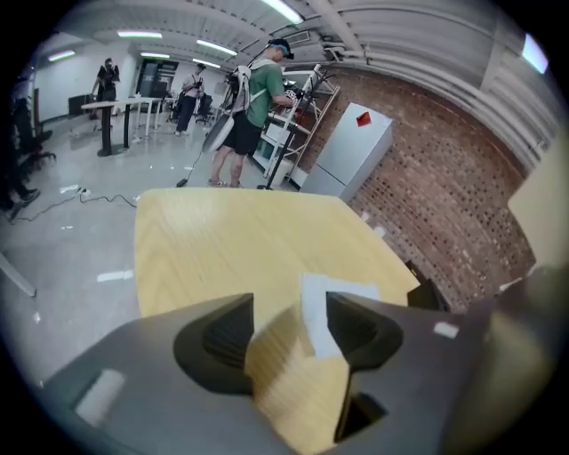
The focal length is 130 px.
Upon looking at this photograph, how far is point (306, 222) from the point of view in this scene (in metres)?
0.278

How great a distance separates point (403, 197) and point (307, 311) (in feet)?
6.544

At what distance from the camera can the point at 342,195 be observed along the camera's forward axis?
5.026 ft

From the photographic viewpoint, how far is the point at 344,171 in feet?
4.447

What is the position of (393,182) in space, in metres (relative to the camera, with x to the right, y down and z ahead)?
(1.386, -0.598, 1.464)

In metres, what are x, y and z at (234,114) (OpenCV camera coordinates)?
(-0.513, -1.066, 0.981)

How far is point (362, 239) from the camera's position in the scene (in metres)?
0.361

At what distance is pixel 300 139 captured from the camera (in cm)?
240.5

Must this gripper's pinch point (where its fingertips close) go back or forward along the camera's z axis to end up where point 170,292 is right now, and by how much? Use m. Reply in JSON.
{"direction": "back", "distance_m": 0.024}

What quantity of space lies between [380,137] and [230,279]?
1622mm

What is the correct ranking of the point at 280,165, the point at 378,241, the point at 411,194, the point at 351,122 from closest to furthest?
the point at 378,241 < the point at 351,122 < the point at 411,194 < the point at 280,165

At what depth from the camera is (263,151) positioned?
2.663 metres

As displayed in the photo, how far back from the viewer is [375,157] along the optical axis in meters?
1.311

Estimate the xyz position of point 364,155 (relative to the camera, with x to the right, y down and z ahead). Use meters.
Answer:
(0.780, -0.737, 1.172)

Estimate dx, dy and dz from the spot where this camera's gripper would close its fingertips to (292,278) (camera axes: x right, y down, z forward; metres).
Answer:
(-0.004, 0.011, 0.052)

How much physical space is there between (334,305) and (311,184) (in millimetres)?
1731

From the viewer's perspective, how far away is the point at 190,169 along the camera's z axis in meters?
1.576

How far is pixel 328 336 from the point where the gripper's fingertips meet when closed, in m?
0.078

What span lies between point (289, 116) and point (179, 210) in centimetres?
225.8

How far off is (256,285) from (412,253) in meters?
2.094

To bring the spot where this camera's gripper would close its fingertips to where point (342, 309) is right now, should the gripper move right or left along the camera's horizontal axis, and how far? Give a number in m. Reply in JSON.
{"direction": "right", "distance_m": 0.025}

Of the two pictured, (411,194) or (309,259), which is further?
(411,194)

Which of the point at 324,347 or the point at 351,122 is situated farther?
the point at 351,122

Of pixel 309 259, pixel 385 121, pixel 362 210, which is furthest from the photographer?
pixel 362 210

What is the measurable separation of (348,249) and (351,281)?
90 mm

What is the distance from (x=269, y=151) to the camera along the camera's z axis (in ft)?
8.372

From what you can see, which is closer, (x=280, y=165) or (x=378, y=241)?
(x=378, y=241)
